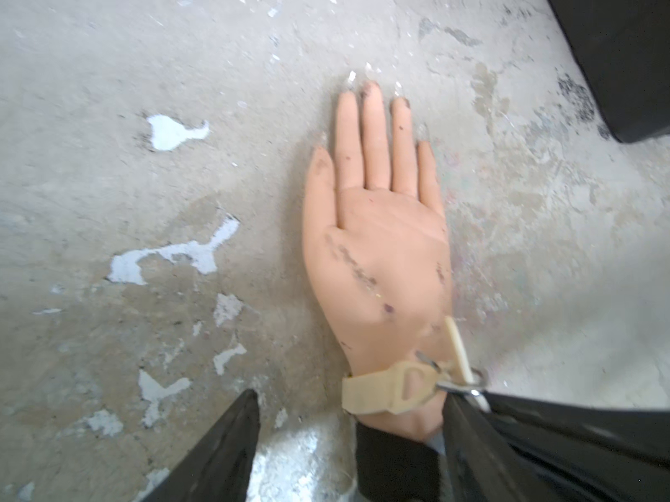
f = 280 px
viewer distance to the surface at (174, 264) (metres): 0.150
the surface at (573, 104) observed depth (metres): 0.283
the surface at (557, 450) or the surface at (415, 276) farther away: surface at (415, 276)
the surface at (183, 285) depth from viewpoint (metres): 0.149
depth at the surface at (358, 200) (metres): 0.156
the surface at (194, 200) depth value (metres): 0.160
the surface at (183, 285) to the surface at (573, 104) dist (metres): 0.396
